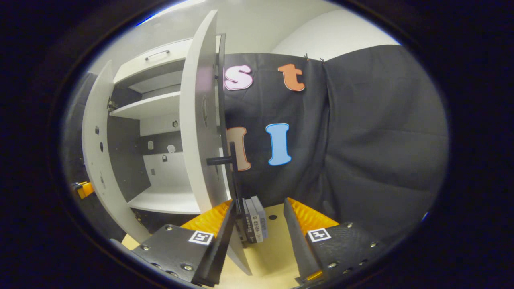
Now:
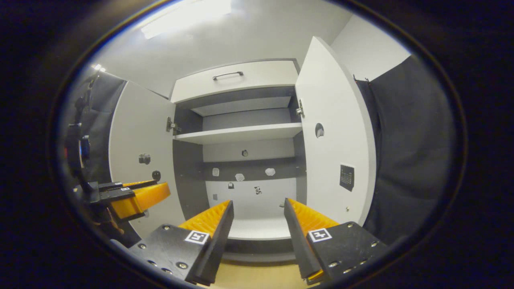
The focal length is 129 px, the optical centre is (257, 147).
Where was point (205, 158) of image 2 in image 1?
[141, 132]
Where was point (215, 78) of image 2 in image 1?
[147, 58]
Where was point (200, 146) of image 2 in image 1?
[137, 121]
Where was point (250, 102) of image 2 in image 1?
[176, 75]
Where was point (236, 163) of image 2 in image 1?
[168, 134]
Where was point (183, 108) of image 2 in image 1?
[122, 87]
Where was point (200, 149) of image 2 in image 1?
[137, 123]
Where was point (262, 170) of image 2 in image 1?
hidden
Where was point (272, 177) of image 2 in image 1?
hidden
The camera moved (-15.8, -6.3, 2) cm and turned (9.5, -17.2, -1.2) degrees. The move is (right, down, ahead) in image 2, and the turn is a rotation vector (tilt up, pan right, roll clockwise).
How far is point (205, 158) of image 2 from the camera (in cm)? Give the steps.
Same point in image 1: (141, 132)
Lens distortion: too large to triangulate
Depth ≈ 56.8 cm
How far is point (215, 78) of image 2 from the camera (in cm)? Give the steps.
Same point in image 1: (147, 58)
Lens distortion: too large to triangulate
Depth ≈ 33.6 cm
